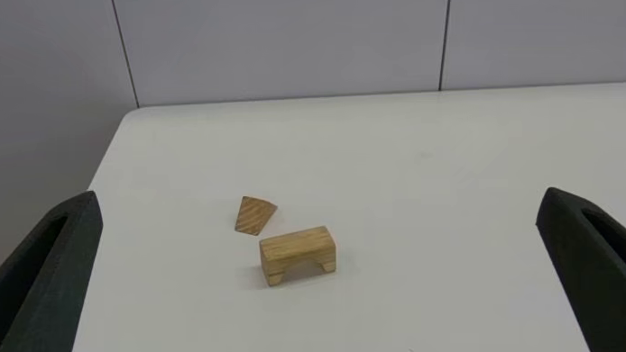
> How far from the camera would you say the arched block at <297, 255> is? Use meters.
About 0.475m
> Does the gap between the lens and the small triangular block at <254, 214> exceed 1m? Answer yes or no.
No
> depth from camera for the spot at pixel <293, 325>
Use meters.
About 0.449m
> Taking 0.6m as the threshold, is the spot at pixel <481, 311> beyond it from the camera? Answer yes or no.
No
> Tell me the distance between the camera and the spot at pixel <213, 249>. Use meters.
About 0.529m
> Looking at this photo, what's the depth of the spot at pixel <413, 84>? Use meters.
About 0.770m
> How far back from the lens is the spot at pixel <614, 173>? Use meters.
About 0.605m
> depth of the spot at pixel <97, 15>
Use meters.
About 0.718m
